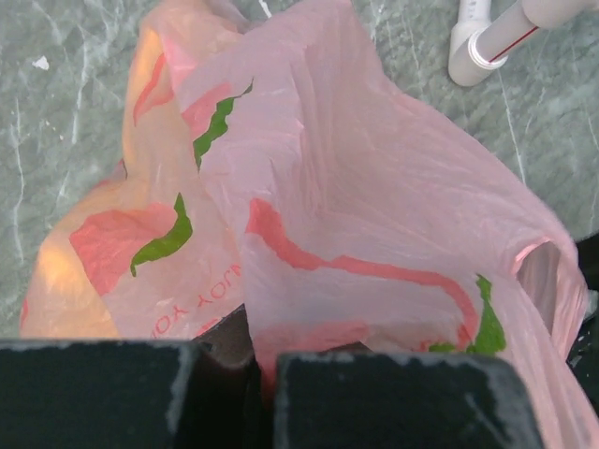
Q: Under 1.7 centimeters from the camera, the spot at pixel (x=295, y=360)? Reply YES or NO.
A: NO
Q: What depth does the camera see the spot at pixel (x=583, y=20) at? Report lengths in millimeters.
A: 362 millimeters
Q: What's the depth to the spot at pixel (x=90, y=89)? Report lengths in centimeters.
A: 33.0 centimeters
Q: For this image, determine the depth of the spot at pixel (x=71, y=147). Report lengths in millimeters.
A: 327 millimeters
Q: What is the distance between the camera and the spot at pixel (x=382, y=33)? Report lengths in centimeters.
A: 34.9 centimeters
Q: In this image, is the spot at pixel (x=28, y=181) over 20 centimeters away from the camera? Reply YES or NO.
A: YES
